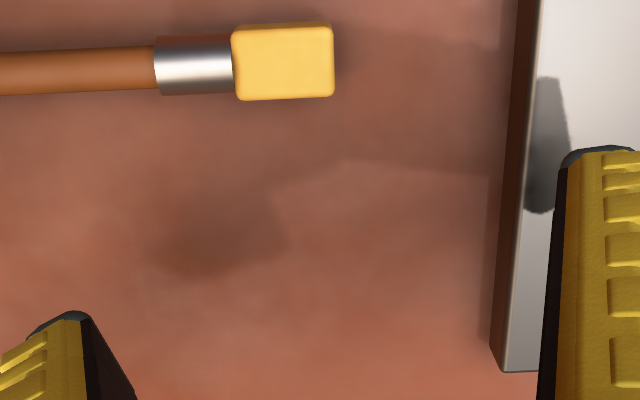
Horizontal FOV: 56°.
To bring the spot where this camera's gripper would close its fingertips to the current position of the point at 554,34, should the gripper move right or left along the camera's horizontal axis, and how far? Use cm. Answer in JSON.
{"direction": "right", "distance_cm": 5.0}

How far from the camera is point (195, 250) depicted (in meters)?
0.170

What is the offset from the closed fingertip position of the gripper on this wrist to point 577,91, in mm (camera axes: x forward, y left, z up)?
(1, -57, 45)

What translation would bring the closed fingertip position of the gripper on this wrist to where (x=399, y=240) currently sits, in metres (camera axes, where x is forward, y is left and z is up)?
(0.032, -0.020, 0.008)

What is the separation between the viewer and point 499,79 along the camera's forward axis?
153mm

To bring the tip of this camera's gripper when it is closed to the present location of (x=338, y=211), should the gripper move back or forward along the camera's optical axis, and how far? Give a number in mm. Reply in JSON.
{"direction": "forward", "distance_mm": 28}

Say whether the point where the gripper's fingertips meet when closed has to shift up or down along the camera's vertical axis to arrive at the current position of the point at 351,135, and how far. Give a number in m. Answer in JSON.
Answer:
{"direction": "up", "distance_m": 0.037}

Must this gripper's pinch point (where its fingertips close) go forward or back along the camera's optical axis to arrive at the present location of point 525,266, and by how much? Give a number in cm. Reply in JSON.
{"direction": "forward", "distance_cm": 2.0}

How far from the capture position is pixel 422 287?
177 millimetres

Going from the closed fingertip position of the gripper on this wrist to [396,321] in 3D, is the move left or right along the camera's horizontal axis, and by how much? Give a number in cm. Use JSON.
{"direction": "right", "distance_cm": 2.1}

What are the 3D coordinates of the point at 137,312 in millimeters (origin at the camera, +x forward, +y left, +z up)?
(178, 54, -33)

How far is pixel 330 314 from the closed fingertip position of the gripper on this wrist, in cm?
4.4

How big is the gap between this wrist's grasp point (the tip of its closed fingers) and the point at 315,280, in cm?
3.7

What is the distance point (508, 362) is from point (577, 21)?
3.69 inches

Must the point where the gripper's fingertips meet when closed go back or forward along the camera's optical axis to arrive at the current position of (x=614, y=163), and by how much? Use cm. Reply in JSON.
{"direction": "back", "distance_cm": 2.5}

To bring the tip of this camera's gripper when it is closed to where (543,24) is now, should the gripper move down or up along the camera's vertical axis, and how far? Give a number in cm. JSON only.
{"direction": "up", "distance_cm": 5.9}

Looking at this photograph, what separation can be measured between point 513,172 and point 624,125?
2.7cm

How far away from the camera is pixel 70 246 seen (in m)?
0.169

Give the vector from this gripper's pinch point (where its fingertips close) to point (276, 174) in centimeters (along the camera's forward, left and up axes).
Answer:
(2.3, 1.4, 2.7)
